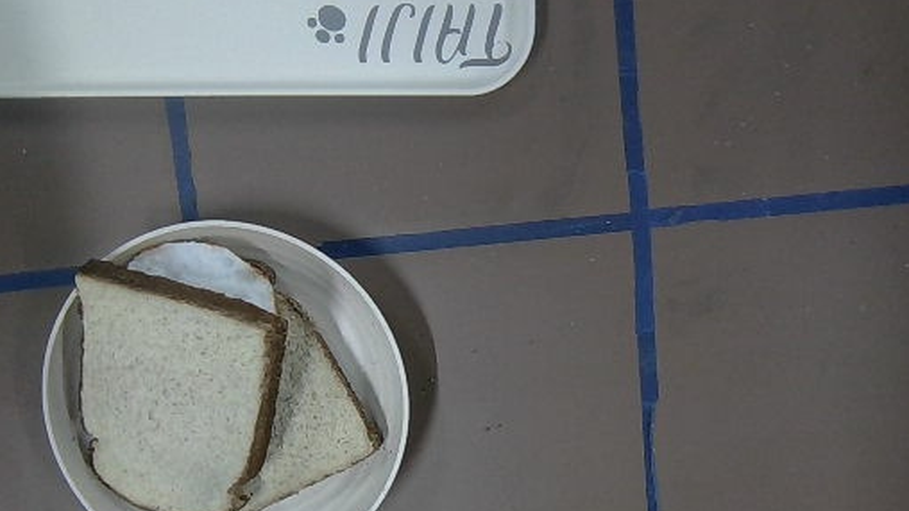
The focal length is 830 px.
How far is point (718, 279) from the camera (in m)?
0.452
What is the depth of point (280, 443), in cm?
46.2
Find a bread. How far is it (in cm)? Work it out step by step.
Pixel: (179, 356)
Opposite edges: (81, 382), (274, 408)
Span in pixels = sqrt((274 - 81)**2 + (408 - 382)**2) = 195 px
Physical span ~ 10.8 cm
Depth = focal length * physical span / span in pixels = 830 * 10.8 / 195 = 46.0 cm
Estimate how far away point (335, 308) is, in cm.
46.2
